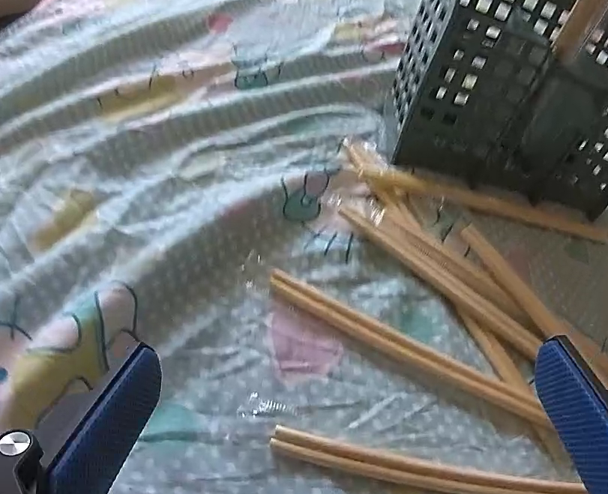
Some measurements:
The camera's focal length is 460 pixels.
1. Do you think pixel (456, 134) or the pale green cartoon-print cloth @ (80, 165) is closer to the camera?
pale green cartoon-print cloth @ (80, 165)
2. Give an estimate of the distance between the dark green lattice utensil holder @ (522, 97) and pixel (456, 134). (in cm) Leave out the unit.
4.5
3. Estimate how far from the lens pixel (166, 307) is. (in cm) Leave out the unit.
17.8
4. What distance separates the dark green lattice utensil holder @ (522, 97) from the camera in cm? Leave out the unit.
22.9
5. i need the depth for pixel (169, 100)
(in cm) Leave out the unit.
26.2
